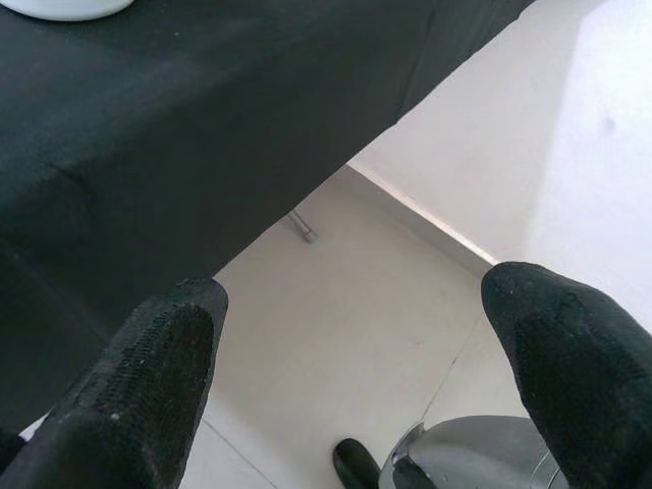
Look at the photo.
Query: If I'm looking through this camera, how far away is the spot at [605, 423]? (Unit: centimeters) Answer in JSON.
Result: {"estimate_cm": 6.1}
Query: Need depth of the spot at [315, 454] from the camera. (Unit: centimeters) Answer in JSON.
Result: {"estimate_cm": 82.2}
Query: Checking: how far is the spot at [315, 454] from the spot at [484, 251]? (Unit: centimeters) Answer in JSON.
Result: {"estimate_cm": 57.1}
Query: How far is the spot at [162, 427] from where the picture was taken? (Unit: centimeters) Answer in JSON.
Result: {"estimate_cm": 6.5}
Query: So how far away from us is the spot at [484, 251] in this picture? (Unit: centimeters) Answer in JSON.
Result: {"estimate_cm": 94.9}
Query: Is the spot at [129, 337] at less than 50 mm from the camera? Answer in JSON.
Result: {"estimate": false}
